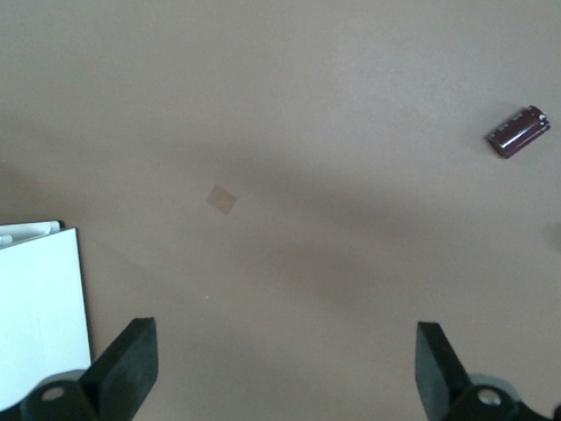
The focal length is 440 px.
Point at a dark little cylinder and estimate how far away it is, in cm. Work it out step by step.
Location: (528, 125)
Edge pixels: (495, 149), (543, 113)
Span in the image = sqrt((543 - 495)^2 + (149 - 113)^2) = 60 px
Physical span: about 5.5 cm
Distance = focal length * physical span / span in the image = 440 * 5.5 / 60 = 40.3 cm
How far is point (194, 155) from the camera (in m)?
0.494
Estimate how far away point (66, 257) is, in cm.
49.8
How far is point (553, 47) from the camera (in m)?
0.436
